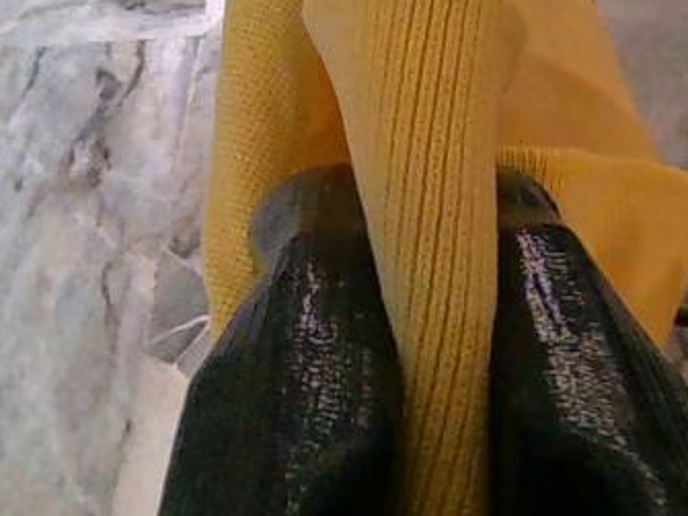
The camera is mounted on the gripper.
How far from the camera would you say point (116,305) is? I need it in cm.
89.1 centimetres, roughly.
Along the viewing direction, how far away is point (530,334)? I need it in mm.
Somewhere near 61 millimetres.
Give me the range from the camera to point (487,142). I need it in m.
Its depth is about 0.070 metres.
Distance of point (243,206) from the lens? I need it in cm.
9.6 centimetres from the camera.
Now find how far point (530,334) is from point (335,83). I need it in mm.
Somewhere around 30 millimetres.
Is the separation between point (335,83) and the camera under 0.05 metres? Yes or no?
no
